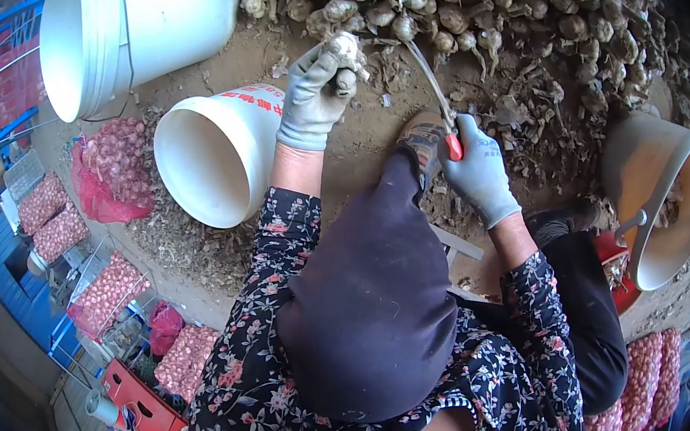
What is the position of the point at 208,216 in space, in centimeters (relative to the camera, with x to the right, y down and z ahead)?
(-28.2, 0.2, 50.1)

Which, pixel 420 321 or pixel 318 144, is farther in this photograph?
pixel 318 144

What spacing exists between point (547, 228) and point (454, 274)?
0.308 meters

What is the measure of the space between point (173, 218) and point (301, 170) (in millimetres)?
816

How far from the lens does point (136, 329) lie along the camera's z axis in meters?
2.969

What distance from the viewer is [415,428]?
121 millimetres

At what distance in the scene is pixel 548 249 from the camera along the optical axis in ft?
1.513

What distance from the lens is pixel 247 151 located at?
0.378 m

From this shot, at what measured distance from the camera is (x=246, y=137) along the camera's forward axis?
0.374 m

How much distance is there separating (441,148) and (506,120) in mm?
228

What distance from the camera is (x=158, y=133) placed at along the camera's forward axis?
390mm

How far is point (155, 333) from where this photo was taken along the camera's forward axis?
1.824 m

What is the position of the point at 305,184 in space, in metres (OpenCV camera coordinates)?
(-0.051, -0.039, 0.339)

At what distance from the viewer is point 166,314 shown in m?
1.769

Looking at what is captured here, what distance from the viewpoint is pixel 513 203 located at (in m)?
0.285

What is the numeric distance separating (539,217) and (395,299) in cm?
54.8

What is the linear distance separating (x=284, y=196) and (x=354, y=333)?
0.764ft

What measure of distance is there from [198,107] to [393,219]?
13.46 inches

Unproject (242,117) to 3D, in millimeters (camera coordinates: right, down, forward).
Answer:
(-161, -156, 383)
